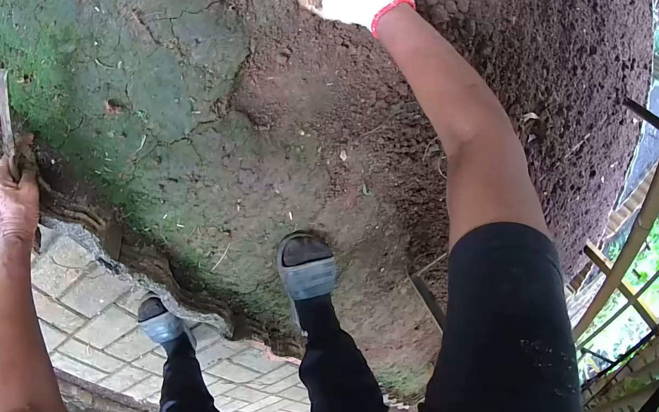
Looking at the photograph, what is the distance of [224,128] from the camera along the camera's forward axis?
0.450 m

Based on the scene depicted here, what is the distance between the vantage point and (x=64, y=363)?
70.0cm

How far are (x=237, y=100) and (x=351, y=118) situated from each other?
0.628 feet

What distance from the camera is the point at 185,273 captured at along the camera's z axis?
56.7 cm

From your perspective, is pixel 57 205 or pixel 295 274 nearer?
pixel 57 205

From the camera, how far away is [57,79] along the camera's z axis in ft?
1.004

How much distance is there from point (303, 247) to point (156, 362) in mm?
659

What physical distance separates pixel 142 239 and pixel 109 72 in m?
0.286

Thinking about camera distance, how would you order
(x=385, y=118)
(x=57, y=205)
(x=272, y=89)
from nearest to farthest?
1. (x=57, y=205)
2. (x=272, y=89)
3. (x=385, y=118)

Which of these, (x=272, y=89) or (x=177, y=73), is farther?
(x=272, y=89)

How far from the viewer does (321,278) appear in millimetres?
636

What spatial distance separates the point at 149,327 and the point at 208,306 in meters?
0.254

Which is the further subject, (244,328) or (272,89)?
(244,328)

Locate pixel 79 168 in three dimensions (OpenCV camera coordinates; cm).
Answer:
(-35.9, -5.8, 38.9)

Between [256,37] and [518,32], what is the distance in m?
0.468

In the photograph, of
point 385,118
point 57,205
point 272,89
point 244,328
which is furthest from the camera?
point 244,328

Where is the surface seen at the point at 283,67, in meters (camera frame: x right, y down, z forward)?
(-0.063, -0.202, 0.461)

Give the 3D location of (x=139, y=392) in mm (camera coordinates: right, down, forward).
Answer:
(-657, 666, 921)

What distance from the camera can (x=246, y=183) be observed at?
1.646ft

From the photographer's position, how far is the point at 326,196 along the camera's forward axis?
0.596 metres

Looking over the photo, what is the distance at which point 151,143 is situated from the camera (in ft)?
1.365

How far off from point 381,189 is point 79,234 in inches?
21.29

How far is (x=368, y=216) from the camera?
0.674 metres
